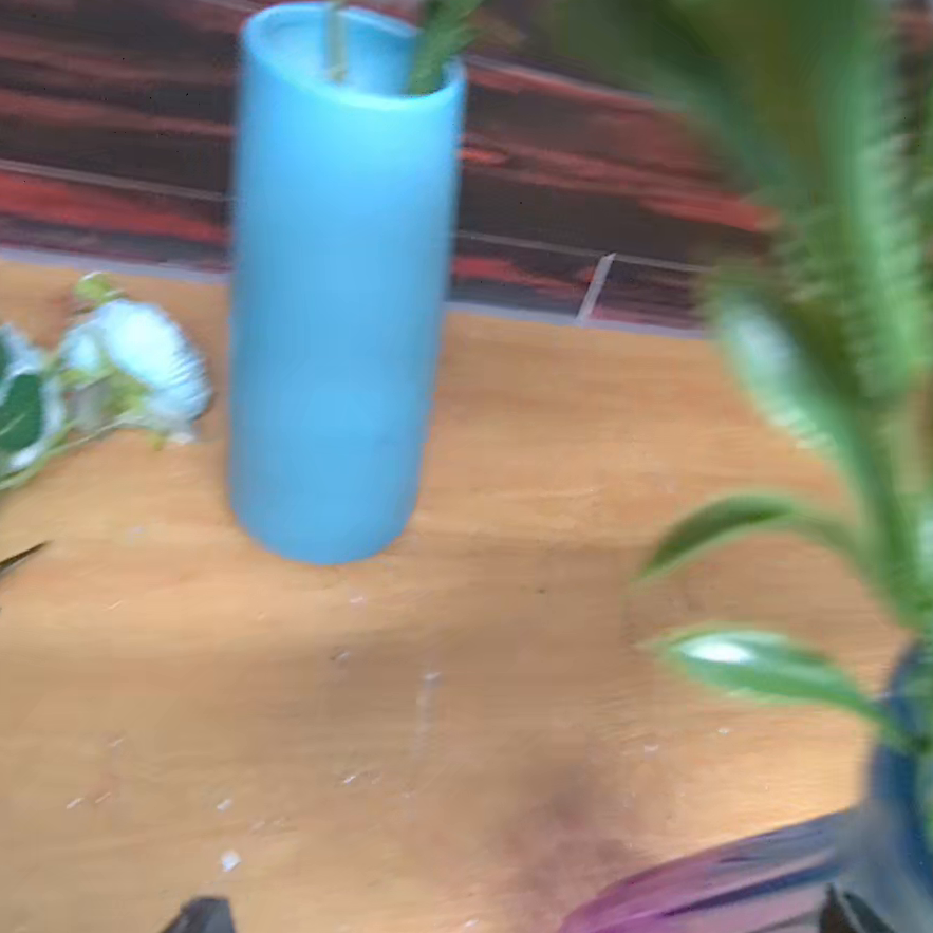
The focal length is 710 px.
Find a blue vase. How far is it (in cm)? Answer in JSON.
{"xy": [347, 151], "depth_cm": 22.9}
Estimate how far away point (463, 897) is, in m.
0.29
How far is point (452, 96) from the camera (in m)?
0.23
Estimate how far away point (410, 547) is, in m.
0.39
